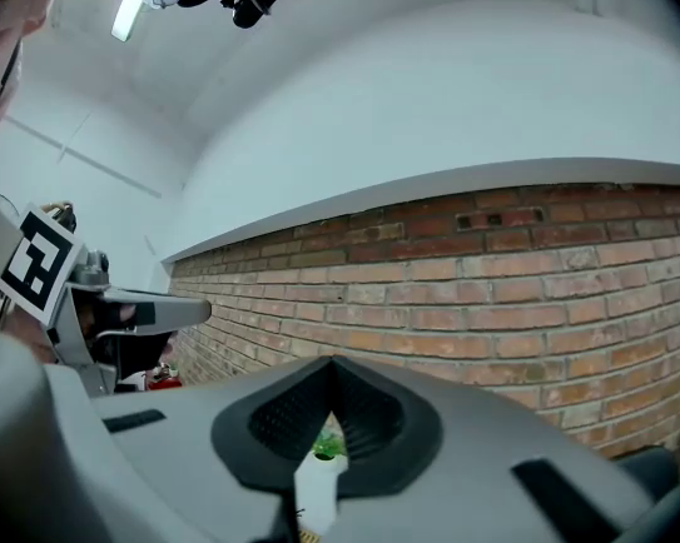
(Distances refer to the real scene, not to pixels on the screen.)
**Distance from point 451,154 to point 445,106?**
0.181 m.

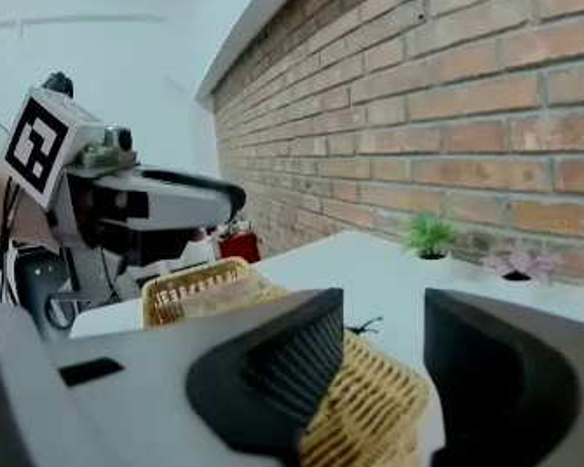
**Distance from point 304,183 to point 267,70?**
0.484 m.

